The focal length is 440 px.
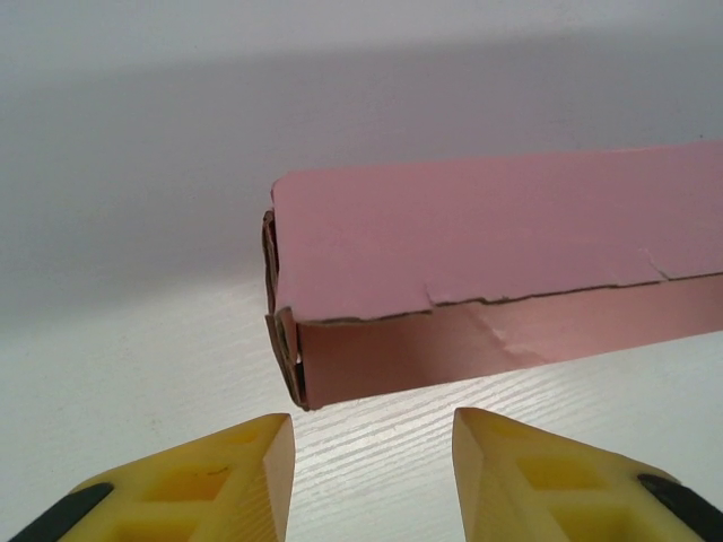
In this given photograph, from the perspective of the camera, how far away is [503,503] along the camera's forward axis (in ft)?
0.20

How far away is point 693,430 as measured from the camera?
22.9 centimetres

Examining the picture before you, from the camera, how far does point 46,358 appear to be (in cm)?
16.9

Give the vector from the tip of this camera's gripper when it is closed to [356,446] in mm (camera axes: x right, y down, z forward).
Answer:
(-3, 43, 102)

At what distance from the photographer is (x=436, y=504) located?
204 mm

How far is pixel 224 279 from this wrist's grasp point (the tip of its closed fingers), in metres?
0.11

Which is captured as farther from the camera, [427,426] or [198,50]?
[427,426]

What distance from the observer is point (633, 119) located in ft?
0.70

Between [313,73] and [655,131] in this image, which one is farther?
[655,131]

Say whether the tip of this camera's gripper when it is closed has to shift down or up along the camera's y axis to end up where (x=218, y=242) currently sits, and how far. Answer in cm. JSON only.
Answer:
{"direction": "up", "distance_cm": 4.6}

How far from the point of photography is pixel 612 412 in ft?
0.72

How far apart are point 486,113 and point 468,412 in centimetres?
15.4

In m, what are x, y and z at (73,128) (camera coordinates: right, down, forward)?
(-0.108, -0.054, 0.167)

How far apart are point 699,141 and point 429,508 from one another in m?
0.23

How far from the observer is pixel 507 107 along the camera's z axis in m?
0.20

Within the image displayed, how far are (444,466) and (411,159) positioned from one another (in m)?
0.14

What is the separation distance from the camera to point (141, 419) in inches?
6.96

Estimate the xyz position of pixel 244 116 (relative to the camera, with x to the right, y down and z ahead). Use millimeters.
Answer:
(-46, -62, 179)

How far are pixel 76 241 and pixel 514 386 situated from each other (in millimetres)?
199

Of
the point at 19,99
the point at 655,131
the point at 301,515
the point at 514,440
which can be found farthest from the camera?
the point at 655,131

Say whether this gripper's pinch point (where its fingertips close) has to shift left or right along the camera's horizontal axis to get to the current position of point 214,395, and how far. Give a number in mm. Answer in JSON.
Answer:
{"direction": "left", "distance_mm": 61}

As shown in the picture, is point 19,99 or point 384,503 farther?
point 384,503

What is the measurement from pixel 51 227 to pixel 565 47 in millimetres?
234

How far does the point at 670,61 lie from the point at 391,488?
24.5 centimetres

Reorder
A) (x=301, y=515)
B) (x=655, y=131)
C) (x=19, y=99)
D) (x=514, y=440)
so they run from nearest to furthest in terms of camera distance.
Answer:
(x=514, y=440) → (x=19, y=99) → (x=301, y=515) → (x=655, y=131)

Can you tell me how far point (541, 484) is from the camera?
0.07m

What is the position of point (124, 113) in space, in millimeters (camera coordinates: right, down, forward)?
(-90, -61, 170)
